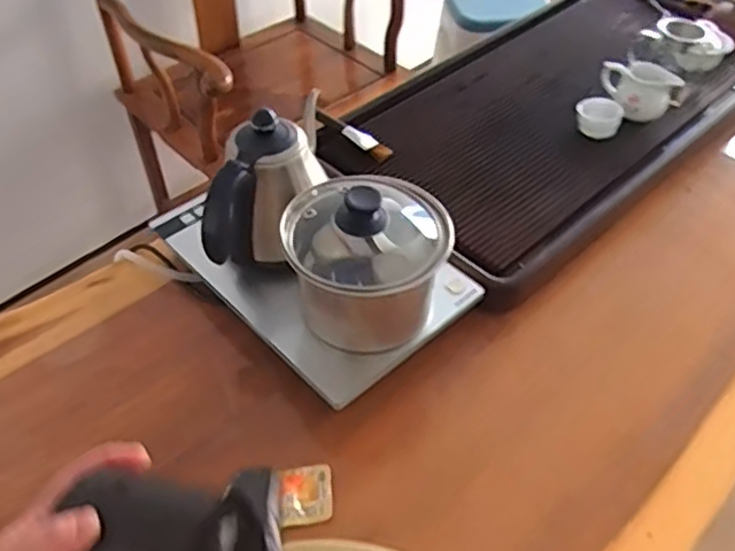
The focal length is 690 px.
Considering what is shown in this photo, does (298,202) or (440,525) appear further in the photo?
(298,202)

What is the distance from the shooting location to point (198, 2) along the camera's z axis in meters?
1.829

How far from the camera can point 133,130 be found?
1.812 m

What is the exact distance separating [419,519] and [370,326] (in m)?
0.199

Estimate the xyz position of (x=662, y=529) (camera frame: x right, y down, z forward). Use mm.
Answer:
(277, 239, 656)

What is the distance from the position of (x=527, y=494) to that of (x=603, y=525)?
7.4 cm

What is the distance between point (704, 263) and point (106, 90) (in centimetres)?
142.0

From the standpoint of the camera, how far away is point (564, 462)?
0.708 m

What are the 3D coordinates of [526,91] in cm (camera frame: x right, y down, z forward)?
(26.1, -30.3, 113.2)

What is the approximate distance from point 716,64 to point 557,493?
84.3cm

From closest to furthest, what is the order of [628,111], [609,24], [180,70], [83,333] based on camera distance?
[83,333] → [628,111] → [609,24] → [180,70]

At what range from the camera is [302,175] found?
0.760 meters

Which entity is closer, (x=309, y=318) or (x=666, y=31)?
(x=309, y=318)

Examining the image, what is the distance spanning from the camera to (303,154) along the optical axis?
766 millimetres

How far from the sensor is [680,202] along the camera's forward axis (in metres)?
1.015

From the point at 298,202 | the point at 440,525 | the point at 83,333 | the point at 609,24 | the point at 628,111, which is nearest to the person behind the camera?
the point at 440,525

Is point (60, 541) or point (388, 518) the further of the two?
point (388, 518)

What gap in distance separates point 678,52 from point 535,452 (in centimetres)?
70.0

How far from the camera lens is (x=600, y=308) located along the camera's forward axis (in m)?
0.856

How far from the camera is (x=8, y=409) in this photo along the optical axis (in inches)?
30.66

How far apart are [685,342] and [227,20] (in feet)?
5.102

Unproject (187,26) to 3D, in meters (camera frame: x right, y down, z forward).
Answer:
(-0.485, -0.671, 1.853)

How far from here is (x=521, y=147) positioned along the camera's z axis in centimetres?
104.2
